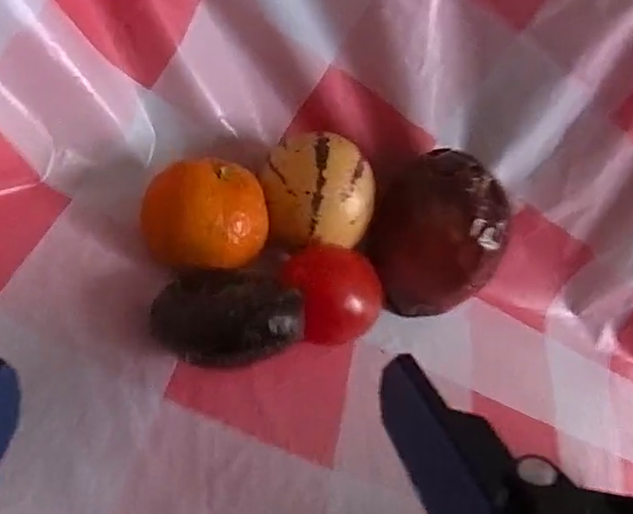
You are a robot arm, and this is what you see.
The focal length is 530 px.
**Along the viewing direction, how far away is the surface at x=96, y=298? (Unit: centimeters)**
Somewhere near 15.2 cm.

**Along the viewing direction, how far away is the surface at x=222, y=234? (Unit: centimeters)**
Somewhere near 15.8 cm.

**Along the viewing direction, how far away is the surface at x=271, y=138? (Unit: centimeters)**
Somewhere near 21.1 cm.

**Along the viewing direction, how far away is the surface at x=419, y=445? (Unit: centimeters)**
Somewhere near 9.7 cm.

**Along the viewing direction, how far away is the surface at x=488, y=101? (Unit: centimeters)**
Somewhere near 20.5 cm.

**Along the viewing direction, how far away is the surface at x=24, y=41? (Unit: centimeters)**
Somewhere near 14.4 cm.

